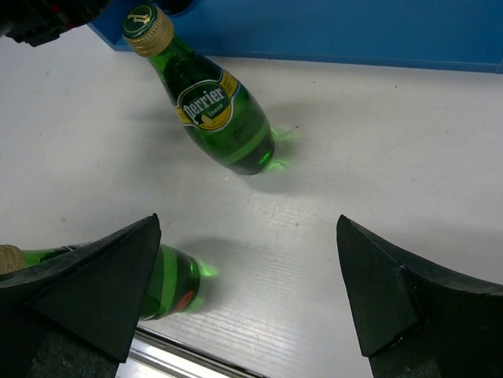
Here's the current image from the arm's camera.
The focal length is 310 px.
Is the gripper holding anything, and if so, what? Nothing between its fingers
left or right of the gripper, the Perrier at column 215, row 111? left
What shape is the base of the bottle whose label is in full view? The base of the bottle is round.
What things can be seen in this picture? There are two green glass bottles, a blue object along the top, a pale surface, a metal rail, some dark objects at the top and two black gripper fingers.
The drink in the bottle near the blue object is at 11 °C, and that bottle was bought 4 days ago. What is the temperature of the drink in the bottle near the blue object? The drink in that bottle is at 11 °C.
